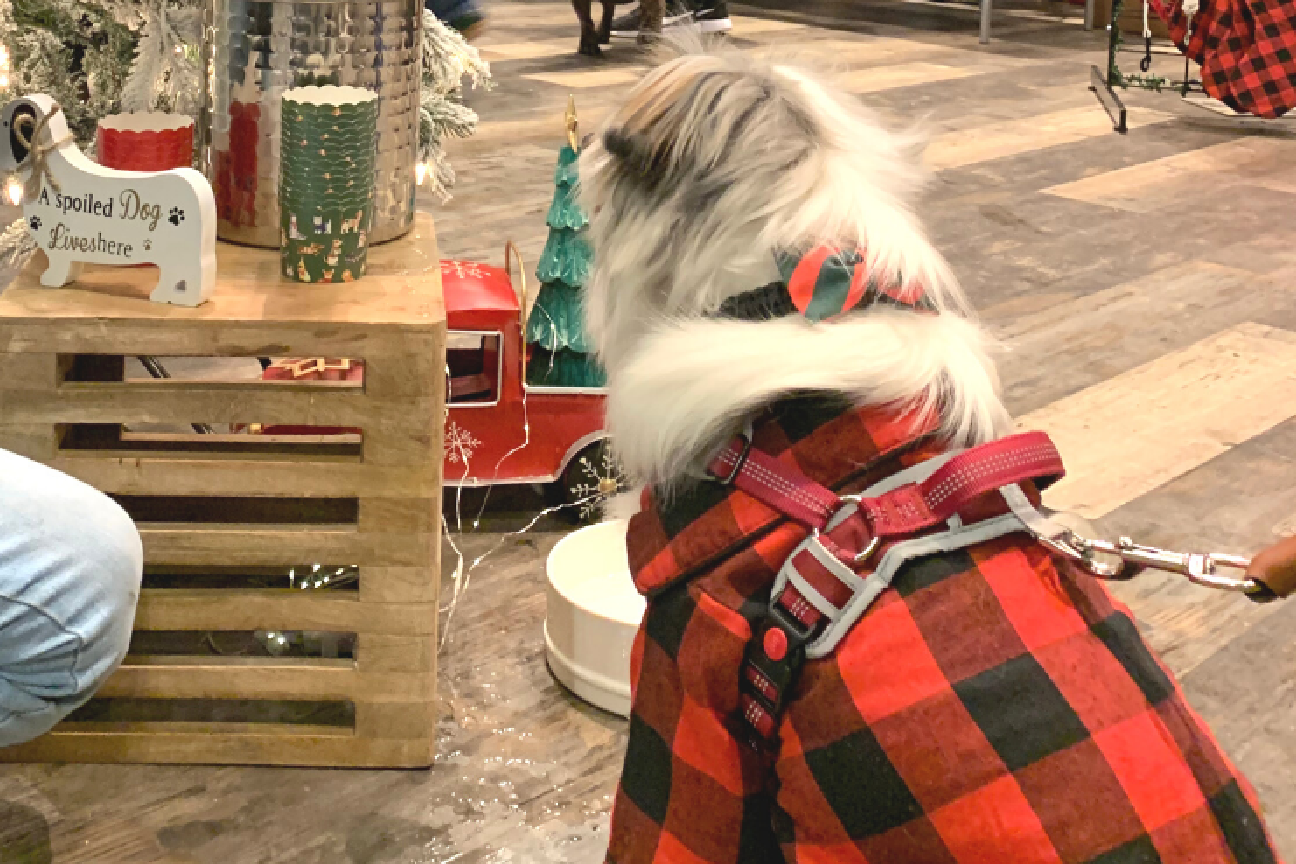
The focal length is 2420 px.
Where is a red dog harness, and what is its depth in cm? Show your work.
Pixel: (868, 548)
Edges: (745, 649), (1046, 436)
Span in pixels = √((1046 − 745)² + (649 − 436)²) = 369 px
Actual span ≈ 23.7 cm
Depth = focal length × actual span / span in pixels = 2420 × 23.7 / 369 = 155.4 cm
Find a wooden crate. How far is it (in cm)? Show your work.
Pixel: (247, 501)
Edges: (221, 249), (315, 763)
Span in pixels = √((315 − 221)² + (763 − 249)²) = 523 px
Actual span ≈ 41.1 cm
Depth = focal length × actual span / span in pixels = 2420 × 41.1 / 523 = 190.2 cm
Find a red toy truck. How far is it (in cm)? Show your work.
Pixel: (492, 394)
Edges: (282, 359), (604, 471)
Span in pixels = √((604 − 282)² + (471 − 359)²) = 341 px
Actual span ≈ 33.1 cm
Depth = focal length × actual span / span in pixels = 2420 × 33.1 / 341 = 234.9 cm
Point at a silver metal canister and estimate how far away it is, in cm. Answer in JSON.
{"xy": [292, 58], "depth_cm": 197.4}
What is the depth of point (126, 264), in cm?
188.7
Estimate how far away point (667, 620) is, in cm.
161.9
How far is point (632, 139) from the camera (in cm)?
169.6
